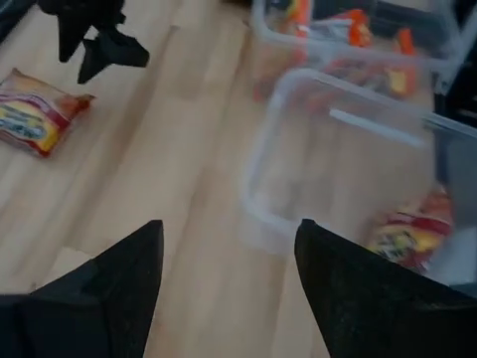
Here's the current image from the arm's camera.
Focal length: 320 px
Operator: How far ahead of the fingertips is the red-and-yellow Roast Beef Maruchan packet at (27,112), measured along the gripper's pointing direction? Answer in a sentence.
Robot: For the fingertips to be even with the red-and-yellow Roast Beef Maruchan packet at (27,112), the arm must advance 34.1 cm.
Operator: Could you work out how far sideways the hand must move to line up with the red-and-yellow Roast Beef Maruchan packet at (27,112)? Answer in a sentence.
Robot: The left-right offset of the red-and-yellow Roast Beef Maruchan packet at (27,112) with respect to the end effector is 25.2 cm left.
